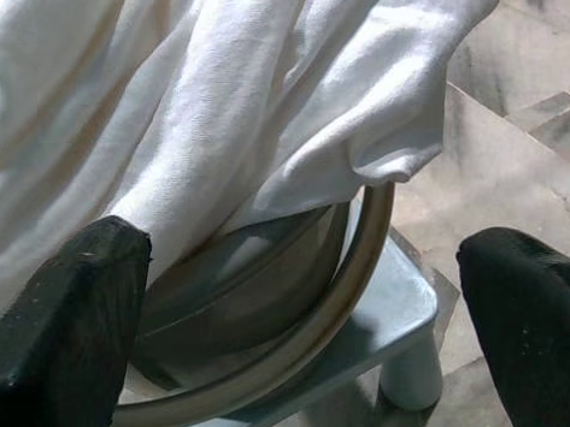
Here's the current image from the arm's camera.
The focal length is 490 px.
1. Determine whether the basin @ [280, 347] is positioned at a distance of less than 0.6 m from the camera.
Yep.
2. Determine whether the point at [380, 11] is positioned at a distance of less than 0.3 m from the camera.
Yep.
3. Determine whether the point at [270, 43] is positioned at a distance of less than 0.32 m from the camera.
Yep.
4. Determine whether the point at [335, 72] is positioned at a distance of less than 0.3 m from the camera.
Yep.
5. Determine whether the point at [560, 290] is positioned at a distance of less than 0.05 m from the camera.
Nope.
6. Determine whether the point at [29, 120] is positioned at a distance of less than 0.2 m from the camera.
Yep.
